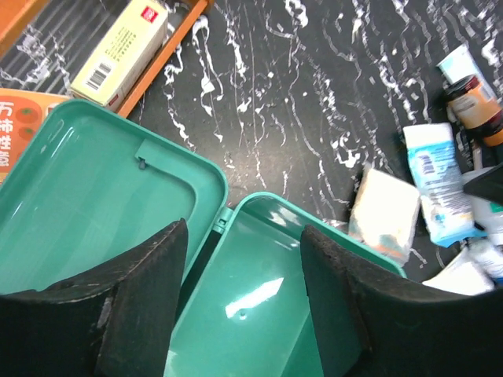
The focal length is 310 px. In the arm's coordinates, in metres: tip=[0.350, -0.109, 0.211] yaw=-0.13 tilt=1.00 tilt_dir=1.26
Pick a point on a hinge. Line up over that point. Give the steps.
Hinge: at (225, 214)
Going straight down, the gripper lands at: (216, 227)
Error right in the image ≈ 0.007 m
Error up in the image ≈ 0.009 m
Image right, in the arm's axes = (cos(yaw), sin(yaw)) = (cos(-0.13), sin(-0.13)) = (0.992, -0.130)
Image up, in the arm's axes = (-sin(yaw), cos(yaw)) = (0.130, 0.992)
Move = error right · image right + error up · image up = 0.007 · (0.992, -0.130) + 0.009 · (0.130, 0.992) = (0.008, 0.008) m
New position = tip + move = (0.350, -0.109) + (0.008, 0.008) = (0.358, -0.101) m
Distance to move = √(0.008² + 0.008²) = 0.011 m
Lined up already (within 0.02 m)? 0.011 < 0.02, so yes
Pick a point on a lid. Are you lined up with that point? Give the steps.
Lid: at (97, 184)
Going straight down, the gripper lands at: (216, 227)
Error right in the image ≈ -0.088 m
Error up in the image ≈ 0.033 m
Image right, in the arm's axes = (cos(yaw), sin(yaw)) = (cos(-0.13), sin(-0.13)) = (0.992, -0.130)
Image up, in the arm's axes = (-sin(yaw), cos(yaw)) = (0.130, 0.992)
Move = error right · image right + error up · image up = -0.088 · (0.992, -0.130) + 0.033 · (0.130, 0.992) = (-0.083, 0.044) m
New position = tip + move = (0.350, -0.109) + (-0.083, 0.044) = (0.267, -0.065) m
Distance to move = √((-0.083)² + 0.044²) = 0.094 m
Lined up (within 0.02 m)? 0.094 ≥ 0.02, so no
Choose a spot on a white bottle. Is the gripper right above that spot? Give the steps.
White bottle: at (488, 212)
Going straight down, the gripper lands at: (216, 227)
Error right in the image ≈ 0.368 m
Error up in the image ≈ 0.017 m
Image right, in the arm's axes = (cos(yaw), sin(yaw)) = (cos(-0.13), sin(-0.13)) = (0.992, -0.130)
Image up, in the arm's axes = (-sin(yaw), cos(yaw)) = (0.130, 0.992)
Move = error right · image right + error up · image up = 0.368 · (0.992, -0.130) + 0.017 · (0.130, 0.992) = (0.367, -0.031) m
New position = tip + move = (0.350, -0.109) + (0.367, -0.031) = (0.717, -0.140) m
Distance to move = √(0.367² + (-0.031)²) = 0.368 m
Lined up (within 0.02 m)? 0.368 ≥ 0.02, so no
